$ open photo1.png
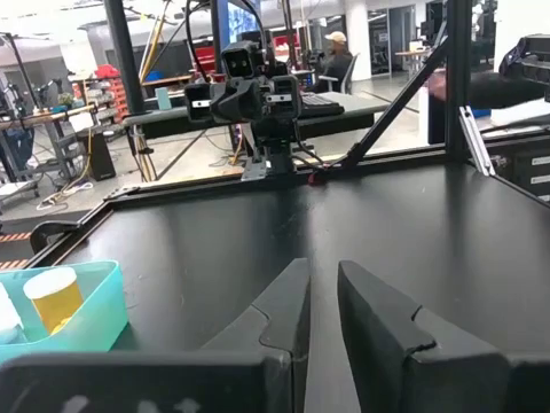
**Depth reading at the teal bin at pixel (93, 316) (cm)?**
34.7

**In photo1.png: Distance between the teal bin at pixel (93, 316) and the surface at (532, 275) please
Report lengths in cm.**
40.7

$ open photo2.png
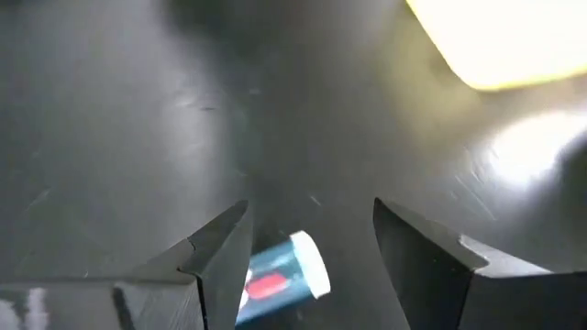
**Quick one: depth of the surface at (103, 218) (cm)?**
13.5

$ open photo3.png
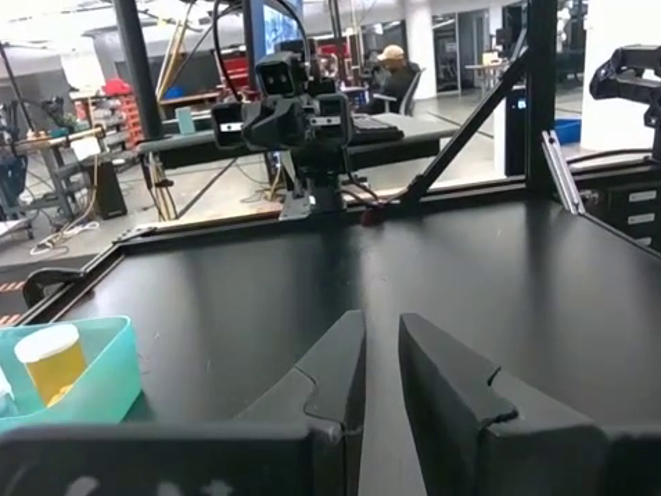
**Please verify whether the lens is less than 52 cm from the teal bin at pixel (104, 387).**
Yep

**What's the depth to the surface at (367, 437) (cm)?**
29.6

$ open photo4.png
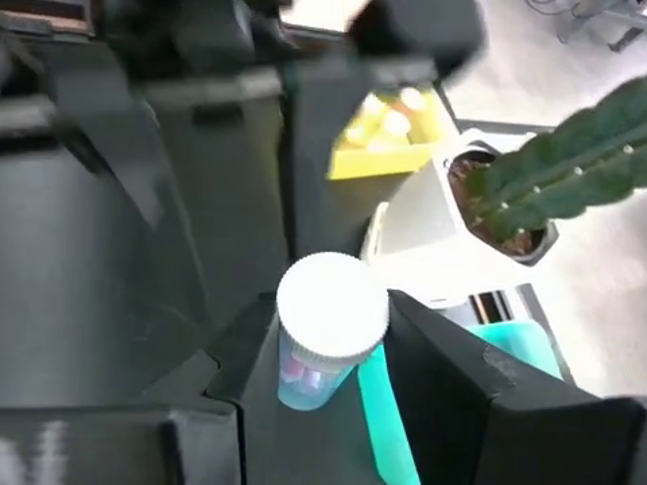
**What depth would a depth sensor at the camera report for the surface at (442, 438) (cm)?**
7.5

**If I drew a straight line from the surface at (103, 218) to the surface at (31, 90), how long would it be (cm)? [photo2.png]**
8.6

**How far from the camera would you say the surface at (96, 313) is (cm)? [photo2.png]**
3.6

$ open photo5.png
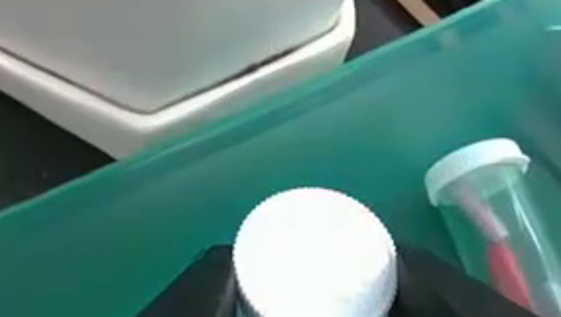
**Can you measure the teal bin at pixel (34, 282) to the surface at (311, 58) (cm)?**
9.8

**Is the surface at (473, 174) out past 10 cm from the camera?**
Yep

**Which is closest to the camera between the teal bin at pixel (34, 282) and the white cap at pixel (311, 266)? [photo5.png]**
white cap

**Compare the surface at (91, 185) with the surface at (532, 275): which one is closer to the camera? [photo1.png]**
surface at (532, 275)

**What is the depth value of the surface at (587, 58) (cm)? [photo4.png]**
271.9

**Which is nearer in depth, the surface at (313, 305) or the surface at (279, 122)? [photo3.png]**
surface at (313, 305)

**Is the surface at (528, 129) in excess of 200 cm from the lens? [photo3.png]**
Nope

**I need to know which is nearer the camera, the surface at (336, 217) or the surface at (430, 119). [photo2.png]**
surface at (336, 217)

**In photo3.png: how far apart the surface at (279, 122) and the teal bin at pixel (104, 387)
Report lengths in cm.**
33.4

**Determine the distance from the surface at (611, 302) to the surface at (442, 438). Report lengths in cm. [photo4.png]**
221.8

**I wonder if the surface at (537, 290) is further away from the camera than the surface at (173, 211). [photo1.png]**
Nope

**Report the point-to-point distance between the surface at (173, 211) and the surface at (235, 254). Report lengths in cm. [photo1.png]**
19.8

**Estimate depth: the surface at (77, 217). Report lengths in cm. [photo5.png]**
11.7

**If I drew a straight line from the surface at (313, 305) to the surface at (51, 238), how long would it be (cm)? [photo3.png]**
351.5

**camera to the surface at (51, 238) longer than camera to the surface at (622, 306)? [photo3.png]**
Yep

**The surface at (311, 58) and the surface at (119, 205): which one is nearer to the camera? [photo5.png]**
surface at (119, 205)

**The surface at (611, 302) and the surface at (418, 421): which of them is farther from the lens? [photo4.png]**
surface at (611, 302)

